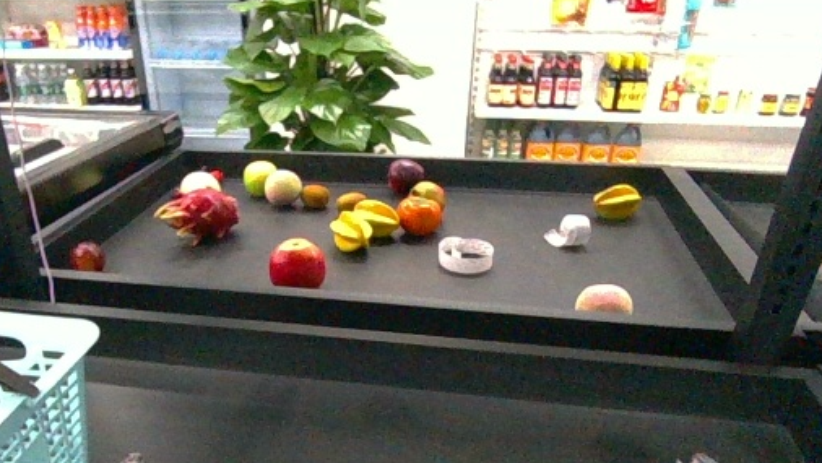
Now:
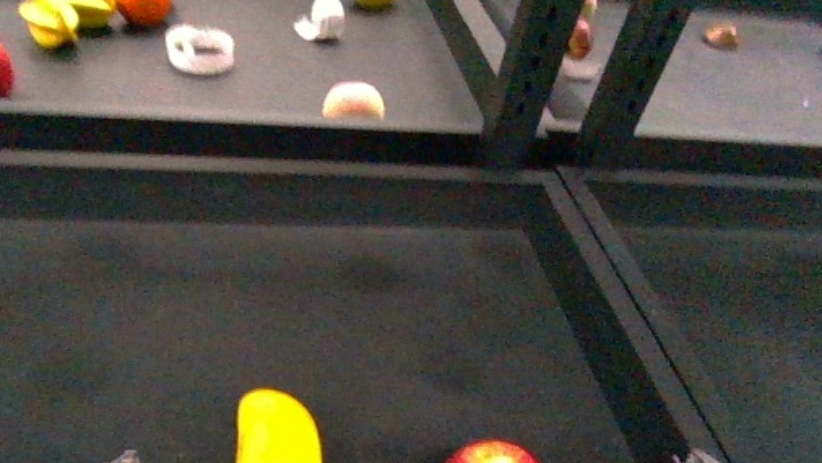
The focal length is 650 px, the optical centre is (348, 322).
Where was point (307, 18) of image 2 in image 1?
[556, 230]
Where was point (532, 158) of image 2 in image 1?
[789, 356]
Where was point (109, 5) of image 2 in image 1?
[395, 221]
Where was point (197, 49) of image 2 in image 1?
[463, 254]
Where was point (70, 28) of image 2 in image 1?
[366, 238]
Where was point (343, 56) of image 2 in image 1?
[590, 260]
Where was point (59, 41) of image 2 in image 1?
[356, 247]
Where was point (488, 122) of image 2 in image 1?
[741, 321]
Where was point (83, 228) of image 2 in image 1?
[376, 390]
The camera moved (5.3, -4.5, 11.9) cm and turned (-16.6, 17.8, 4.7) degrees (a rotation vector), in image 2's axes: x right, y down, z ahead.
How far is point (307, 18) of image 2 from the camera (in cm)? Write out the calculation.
Same point in image 1: (556, 230)
Lens distortion: small
With the camera's turn undone = (556, 230) rotated by (16.6, -17.8, -4.7) degrees = (339, 23)
Disparity in x = 339 - 307 = 32 px
Pixels from centre = 339 - 348 = -9 px
Depth = (focal length · move right - pixels from centre · move ahead) / disparity = (650 · 5.3 - (-9) · 11.9) / 32 = (3445 - (-107.1)) / 32 = 3552.1 / 32 = 111.0 cm
